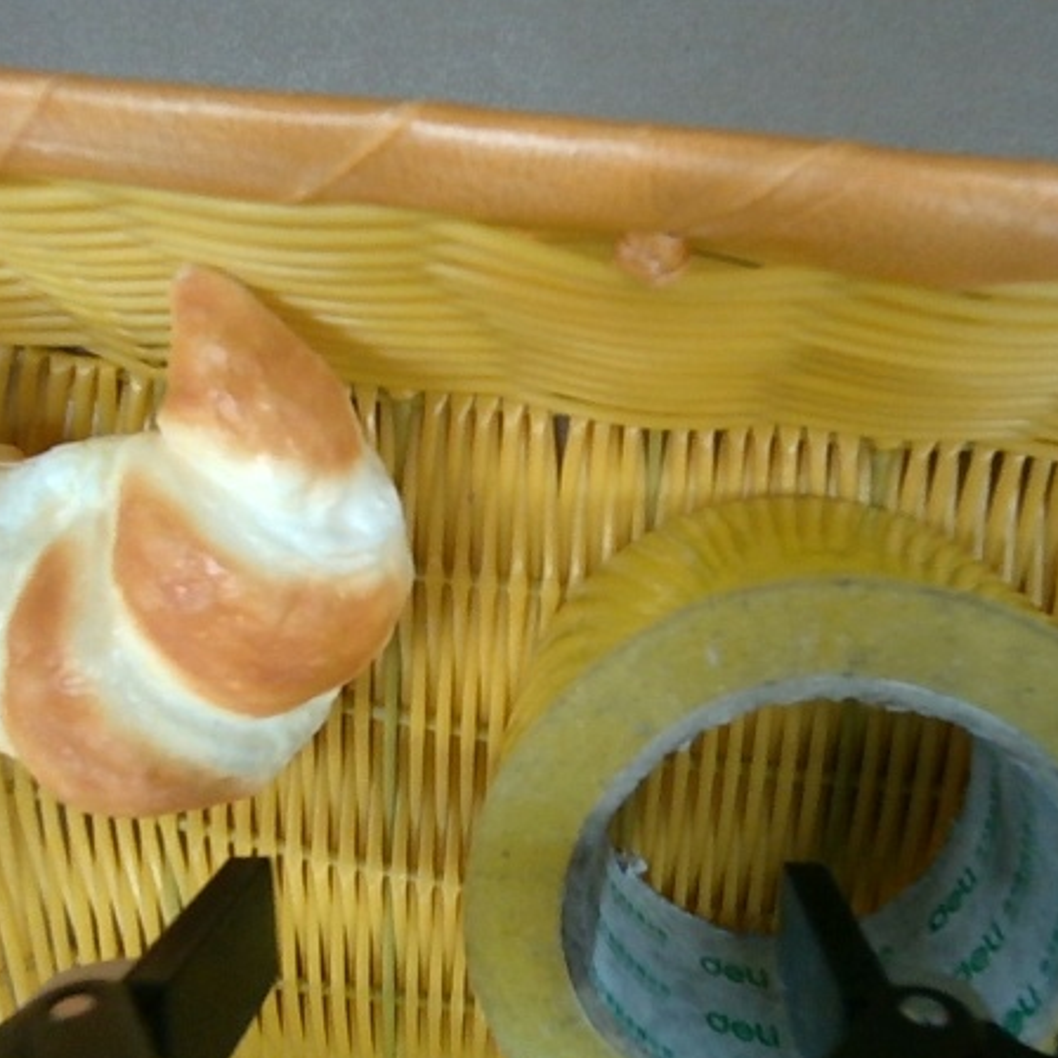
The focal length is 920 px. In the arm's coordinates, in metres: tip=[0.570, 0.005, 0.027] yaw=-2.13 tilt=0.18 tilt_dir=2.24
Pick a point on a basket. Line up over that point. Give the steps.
Basket: pixel (601, 329)
Spot straight below the gripper: (526, 920)
Error right in the image ~ 0.015 m
Error up in the image ~ 0.103 m
Image right, in the arm's axes = (cos(yaw), sin(yaw)) = (cos(-2.13), sin(-2.13)) = (-0.531, -0.848)
Image up, in the arm's axes = (-sin(yaw), cos(yaw)) = (0.848, -0.531)
Move = error right * image right + error up * image up = 0.015 * (-0.531, -0.848) + 0.103 * (0.848, -0.531) = (0.079, -0.067) m
Goal = tip + move = (0.570, 0.005) + (0.079, -0.067) = (0.649, -0.062) m
Length of the move = sqrt(0.079**2 + (-0.067)**2) = 0.104 m
Already lined up (within 0.02 m)? 0.104 >= 0.02, so no
